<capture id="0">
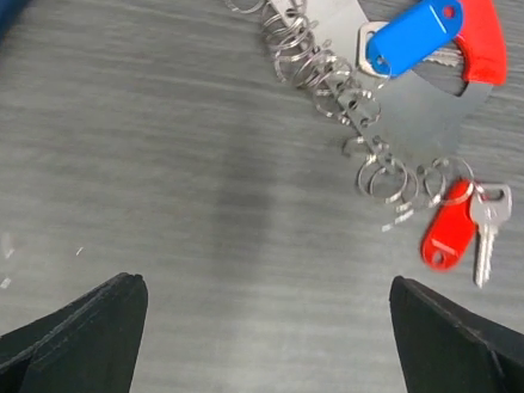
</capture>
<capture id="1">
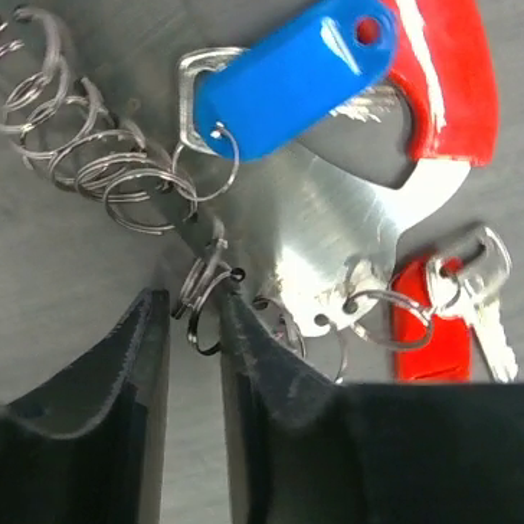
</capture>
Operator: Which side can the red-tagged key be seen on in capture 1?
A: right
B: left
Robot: A
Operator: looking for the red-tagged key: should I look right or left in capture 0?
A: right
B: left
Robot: A
